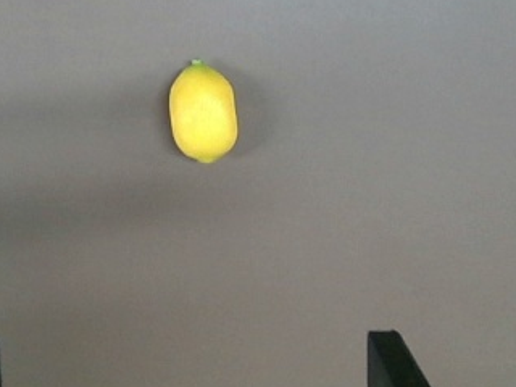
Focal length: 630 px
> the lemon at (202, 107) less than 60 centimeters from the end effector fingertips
Yes
